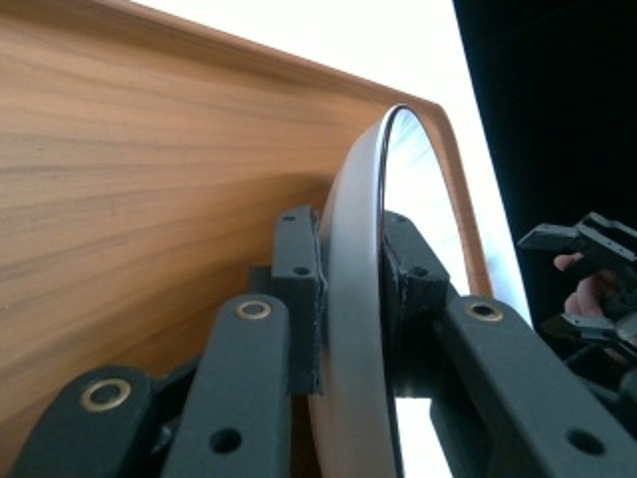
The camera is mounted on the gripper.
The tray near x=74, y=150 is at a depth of 9 centimeters.
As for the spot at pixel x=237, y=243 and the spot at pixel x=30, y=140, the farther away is the spot at pixel x=237, y=243.
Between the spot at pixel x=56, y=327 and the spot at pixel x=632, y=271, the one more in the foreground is the spot at pixel x=56, y=327.
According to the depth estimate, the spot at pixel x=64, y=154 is 9 centimeters from the camera.
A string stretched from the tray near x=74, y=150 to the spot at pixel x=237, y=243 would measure 5 centimeters.
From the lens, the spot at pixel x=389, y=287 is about 8 centimeters away.
